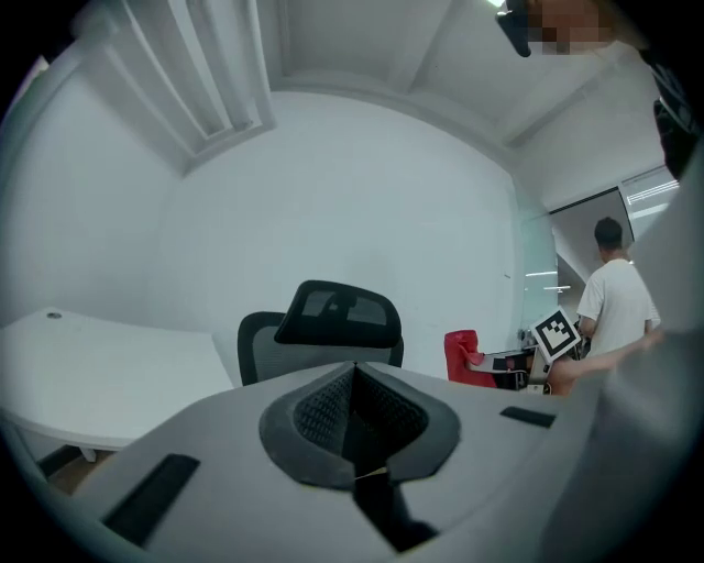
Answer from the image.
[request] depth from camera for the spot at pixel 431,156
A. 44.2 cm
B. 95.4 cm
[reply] B
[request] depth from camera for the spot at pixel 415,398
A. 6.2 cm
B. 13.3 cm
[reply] A
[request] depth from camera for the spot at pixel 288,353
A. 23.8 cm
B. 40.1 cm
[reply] B
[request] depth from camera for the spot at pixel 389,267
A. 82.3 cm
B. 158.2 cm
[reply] A
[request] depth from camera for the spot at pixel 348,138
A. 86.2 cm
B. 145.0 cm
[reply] A
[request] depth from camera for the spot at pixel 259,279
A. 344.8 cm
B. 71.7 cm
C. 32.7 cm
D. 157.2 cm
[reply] B
